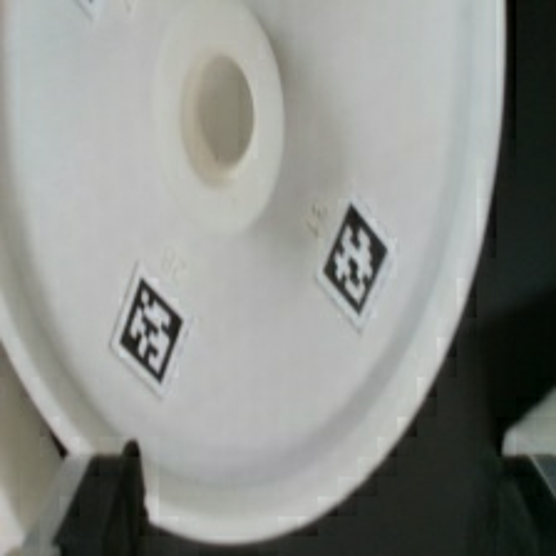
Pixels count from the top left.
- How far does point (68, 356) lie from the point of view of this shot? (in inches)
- 6.4 inches
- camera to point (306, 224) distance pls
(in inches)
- 6.1 inches
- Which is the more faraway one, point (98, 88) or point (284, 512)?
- point (284, 512)
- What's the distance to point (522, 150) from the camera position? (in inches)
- 6.2 inches
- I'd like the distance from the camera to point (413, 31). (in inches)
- 5.7 inches
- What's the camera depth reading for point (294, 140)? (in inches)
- 5.9 inches
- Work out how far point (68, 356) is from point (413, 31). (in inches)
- 6.0 inches
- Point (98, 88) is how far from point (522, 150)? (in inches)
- 6.5 inches
